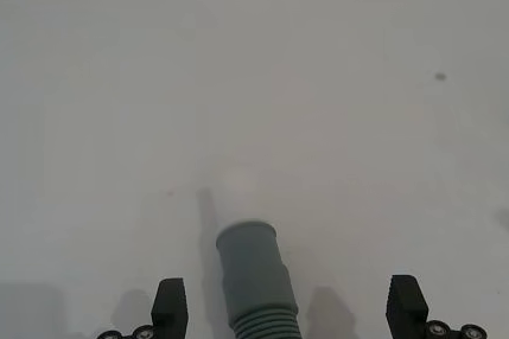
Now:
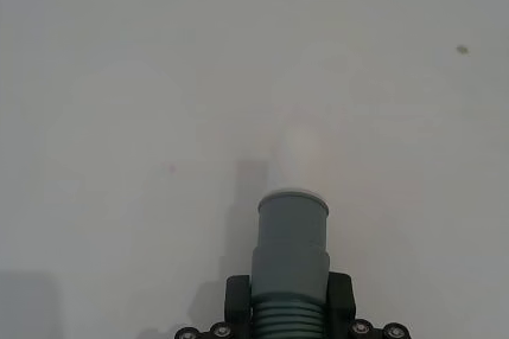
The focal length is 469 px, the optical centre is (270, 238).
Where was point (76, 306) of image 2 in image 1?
[82, 318]
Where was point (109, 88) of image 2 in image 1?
[113, 120]
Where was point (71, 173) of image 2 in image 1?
[78, 199]
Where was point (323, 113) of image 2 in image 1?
[306, 139]
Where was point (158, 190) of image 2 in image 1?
[155, 213]
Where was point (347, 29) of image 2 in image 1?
[331, 59]
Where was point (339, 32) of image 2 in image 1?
[324, 62]
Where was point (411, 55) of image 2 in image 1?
[390, 83]
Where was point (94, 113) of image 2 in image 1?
[99, 143]
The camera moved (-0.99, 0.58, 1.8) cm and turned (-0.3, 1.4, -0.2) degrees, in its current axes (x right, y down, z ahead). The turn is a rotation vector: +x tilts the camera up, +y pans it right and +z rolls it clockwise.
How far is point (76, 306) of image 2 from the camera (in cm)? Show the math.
Match in image 1: (82, 318)
Lens distortion: small
With the camera's turn undone = (82, 318) rotated by (0.3, -1.4, 0.2) degrees = (68, 316)
Disparity in y = 316 - 306 = 10 px
Pixels from centre = 316 - 238 = 78 px
Depth = (focal length * move down - pixels from centre * move ahead) / disparity = (469 * 0.58 - 78 * 1.8) / 10 = (272.02 - 140.4) / 10 = 131.62 / 10 = 13.2 cm
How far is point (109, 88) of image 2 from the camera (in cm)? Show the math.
Match in image 1: (113, 120)
Lens distortion: small
With the camera's turn undone = (113, 120) rotated by (0.3, -1.4, 0.2) degrees = (100, 116)
Disparity in y = 116 - 88 = 28 px
Pixels from centre = 116 - 238 = -122 px
Depth = (focal length * move down - pixels from centre * move ahead) / disparity = (469 * 0.58 - (-122) * 1.8) / 28 = (272.02 - (-219.6)) / 28 = 491.62 / 28 = 17.6 cm
